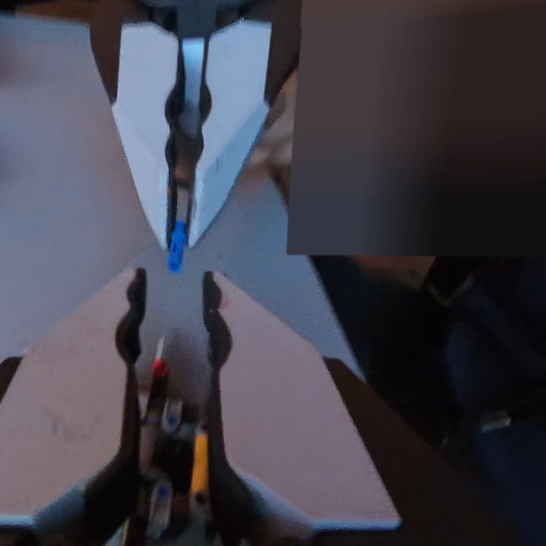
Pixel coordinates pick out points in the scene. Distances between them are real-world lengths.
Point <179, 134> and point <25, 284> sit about 12.3 centimetres from each other.
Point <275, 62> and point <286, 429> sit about 15.4 centimetres from each other.
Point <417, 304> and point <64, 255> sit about 34.4 centimetres from each other.
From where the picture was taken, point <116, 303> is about 10.5 centimetres away.
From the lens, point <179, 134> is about 23.2 centimetres away.
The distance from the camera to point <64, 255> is 25.4 centimetres.
